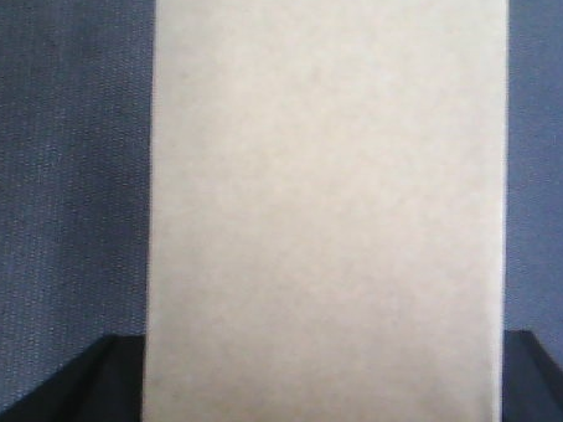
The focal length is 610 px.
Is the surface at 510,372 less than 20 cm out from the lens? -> yes
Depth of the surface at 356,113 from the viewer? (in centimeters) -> 8.2 cm
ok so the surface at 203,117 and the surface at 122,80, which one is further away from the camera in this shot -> the surface at 122,80
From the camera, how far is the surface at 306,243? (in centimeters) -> 8.1 cm
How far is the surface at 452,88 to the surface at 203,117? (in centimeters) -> 3.4 cm
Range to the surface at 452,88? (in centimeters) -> 8.2 cm
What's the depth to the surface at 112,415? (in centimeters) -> 8.4 cm
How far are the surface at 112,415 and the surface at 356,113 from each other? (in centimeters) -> 5.2 cm
